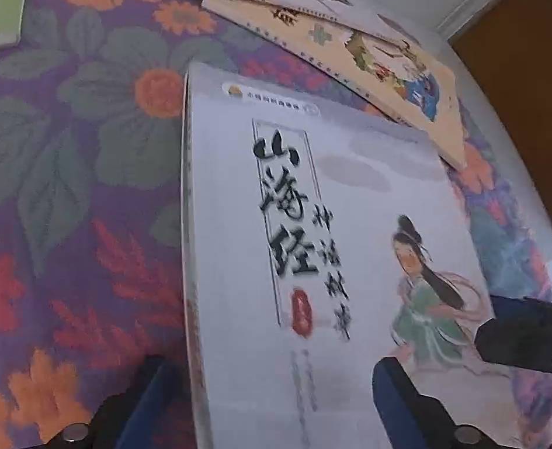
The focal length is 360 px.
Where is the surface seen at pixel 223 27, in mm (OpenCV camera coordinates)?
(-33, -131, 209)

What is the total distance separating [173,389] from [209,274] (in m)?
0.04

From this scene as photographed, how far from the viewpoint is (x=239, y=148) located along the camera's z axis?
0.16 meters

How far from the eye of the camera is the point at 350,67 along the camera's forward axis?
0.794 ft

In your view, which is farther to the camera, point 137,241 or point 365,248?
point 365,248

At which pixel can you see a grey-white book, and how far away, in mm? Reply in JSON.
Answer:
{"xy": [334, 259], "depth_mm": 157}

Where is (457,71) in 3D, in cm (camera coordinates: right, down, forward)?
(24.8, -21.9, 42.2)

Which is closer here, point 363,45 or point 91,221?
point 91,221

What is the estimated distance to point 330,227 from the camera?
0.541 ft

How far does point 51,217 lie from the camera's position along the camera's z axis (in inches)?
4.49

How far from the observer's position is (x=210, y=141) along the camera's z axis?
0.16 metres

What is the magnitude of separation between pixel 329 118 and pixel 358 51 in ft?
0.33

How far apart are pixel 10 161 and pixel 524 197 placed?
1.491ft

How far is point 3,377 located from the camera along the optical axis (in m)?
0.08

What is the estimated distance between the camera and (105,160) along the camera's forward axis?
13.4cm

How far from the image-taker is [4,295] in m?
0.09

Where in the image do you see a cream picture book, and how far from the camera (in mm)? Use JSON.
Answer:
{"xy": [363, 54], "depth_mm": 262}

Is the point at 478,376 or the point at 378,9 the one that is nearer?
the point at 478,376

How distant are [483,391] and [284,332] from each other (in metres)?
0.13
